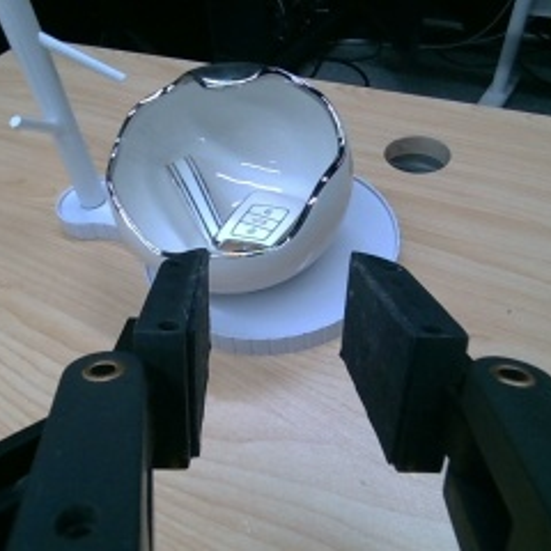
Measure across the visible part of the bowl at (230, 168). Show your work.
True size: about 13.4 cm
Edge pixels: (120, 134), (340, 215)
Size in the image = sqrt((340 - 120)^2 + (215 - 134)^2) = 234 px
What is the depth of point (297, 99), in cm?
28.4
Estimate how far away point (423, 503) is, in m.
0.224
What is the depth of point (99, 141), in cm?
46.9
